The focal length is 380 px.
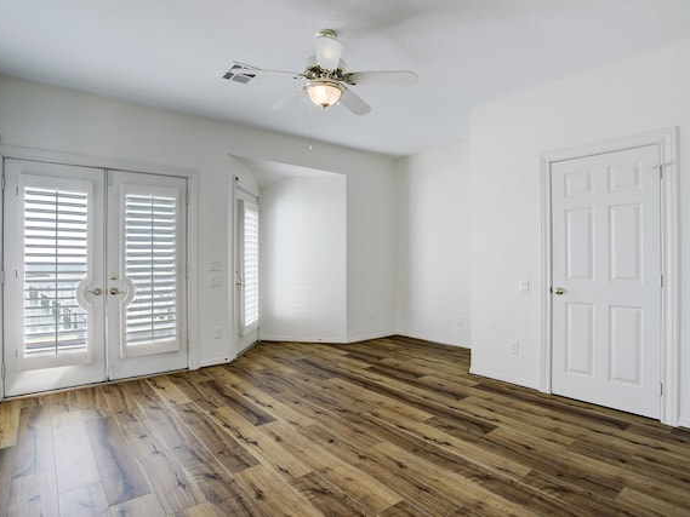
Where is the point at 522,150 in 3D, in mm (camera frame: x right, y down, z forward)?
(1715, -1048, 3798)

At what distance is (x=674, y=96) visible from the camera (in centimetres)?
296

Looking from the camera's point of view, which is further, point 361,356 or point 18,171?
point 361,356

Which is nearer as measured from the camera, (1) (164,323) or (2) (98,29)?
(2) (98,29)

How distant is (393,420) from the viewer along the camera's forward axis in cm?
295

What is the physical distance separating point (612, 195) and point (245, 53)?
319cm

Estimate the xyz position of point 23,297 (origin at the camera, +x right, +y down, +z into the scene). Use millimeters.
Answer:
(-2823, 341, 3265)

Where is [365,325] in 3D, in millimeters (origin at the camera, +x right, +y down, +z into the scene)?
(309, 1023, 5898)

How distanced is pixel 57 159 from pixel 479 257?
423 centimetres

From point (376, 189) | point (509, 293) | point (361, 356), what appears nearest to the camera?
point (509, 293)

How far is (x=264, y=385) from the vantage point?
373 cm

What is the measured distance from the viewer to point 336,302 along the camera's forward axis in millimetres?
5651

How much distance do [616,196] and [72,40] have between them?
4385mm

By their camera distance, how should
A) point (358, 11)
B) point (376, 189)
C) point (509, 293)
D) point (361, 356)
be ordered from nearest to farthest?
point (358, 11), point (509, 293), point (361, 356), point (376, 189)

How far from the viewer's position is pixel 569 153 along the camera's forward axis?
3471mm

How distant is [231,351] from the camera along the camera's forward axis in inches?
177

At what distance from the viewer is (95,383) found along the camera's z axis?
3.63 metres

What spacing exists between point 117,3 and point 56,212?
200cm

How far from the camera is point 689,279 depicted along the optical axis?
288 centimetres

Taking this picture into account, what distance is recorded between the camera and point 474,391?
3.63 meters

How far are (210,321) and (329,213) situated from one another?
7.63 ft

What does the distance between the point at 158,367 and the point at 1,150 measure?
7.97 feet

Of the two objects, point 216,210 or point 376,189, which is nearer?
point 216,210
